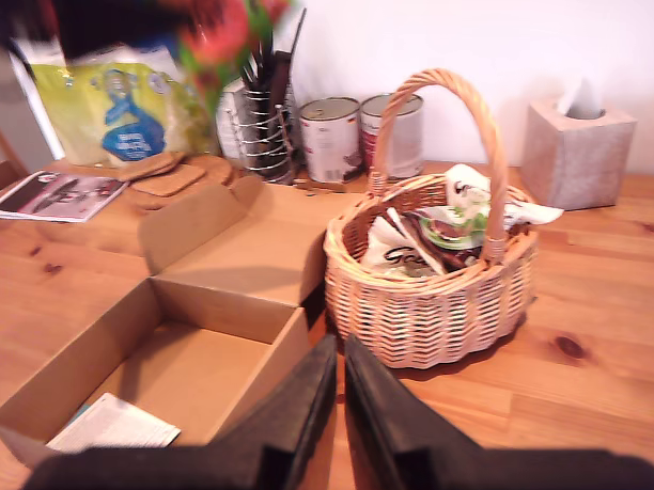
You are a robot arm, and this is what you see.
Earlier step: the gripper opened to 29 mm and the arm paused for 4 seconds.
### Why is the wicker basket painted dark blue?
The wicker basket is not dark blue; it is a light tan colour.

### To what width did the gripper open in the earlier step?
The gripper opened to 29 mm.

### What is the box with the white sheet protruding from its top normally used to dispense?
Tissues

### Estimate how far the spot at (x=453, y=208) lies from the spot at pixel (x=613, y=116) in the physical scene. Report lengths in metres. Use a full sentence.
Between the spot at pixel (x=613, y=116) and the spot at (x=453, y=208), the distance is 0.312 meters.

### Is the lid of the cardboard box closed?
No, it is open.

### What distance is the spot at pixel (x=82, y=416) from the camera at? Report lengths in metres. Use a full sentence.
The spot at pixel (x=82, y=416) appears at a camera distance of 0.478 meters.

